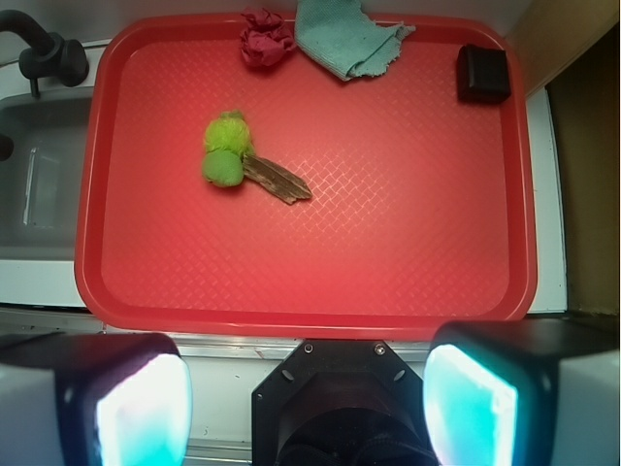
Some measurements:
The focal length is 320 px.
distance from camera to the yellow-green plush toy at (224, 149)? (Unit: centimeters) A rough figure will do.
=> Approximately 27 cm.
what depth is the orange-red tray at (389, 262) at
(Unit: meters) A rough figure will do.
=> Approximately 0.28 m.
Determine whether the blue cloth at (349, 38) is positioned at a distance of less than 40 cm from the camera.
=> Yep.
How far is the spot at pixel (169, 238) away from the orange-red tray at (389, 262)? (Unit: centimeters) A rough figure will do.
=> Approximately 20 cm.
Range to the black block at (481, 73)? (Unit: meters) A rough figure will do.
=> Approximately 0.28 m.
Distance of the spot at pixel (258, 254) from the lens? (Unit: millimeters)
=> Approximately 288 mm.
